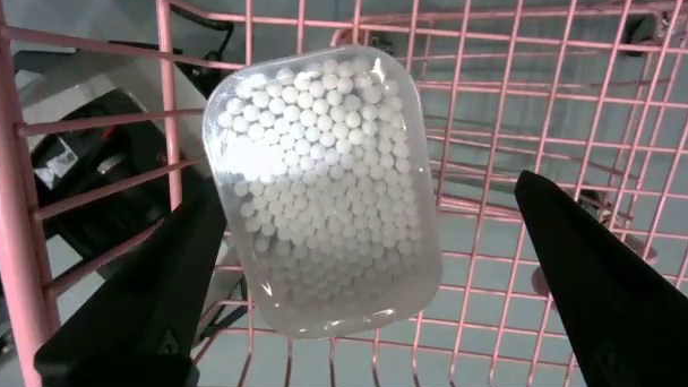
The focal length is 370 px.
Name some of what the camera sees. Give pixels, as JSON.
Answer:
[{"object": "clear-topped tub", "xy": [327, 187]}]

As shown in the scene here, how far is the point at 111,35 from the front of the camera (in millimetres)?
795

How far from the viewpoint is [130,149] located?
2.113ft

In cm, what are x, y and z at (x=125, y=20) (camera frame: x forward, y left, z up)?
(78.0, 46.1, 36.4)

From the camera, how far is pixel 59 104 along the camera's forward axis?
1.861 feet

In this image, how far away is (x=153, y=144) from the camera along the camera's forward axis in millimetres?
629

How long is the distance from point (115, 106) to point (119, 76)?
7.4 cm

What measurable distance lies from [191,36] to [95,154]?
284 mm

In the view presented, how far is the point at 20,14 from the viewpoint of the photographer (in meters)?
0.821

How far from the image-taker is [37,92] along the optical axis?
576 millimetres

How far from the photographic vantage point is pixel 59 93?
1.823 ft

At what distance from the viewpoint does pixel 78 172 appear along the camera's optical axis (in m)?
0.666

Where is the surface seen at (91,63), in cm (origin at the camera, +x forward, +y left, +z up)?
(57.4, 39.2, 20.1)
